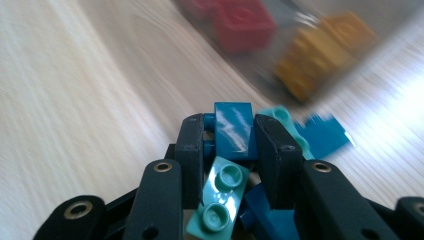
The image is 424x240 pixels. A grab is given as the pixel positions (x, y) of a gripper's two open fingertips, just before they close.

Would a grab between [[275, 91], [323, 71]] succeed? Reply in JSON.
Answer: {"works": true}

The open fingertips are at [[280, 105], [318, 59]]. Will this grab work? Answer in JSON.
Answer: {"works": true}

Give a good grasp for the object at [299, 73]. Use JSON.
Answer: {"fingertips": [[244, 64], [351, 96]]}

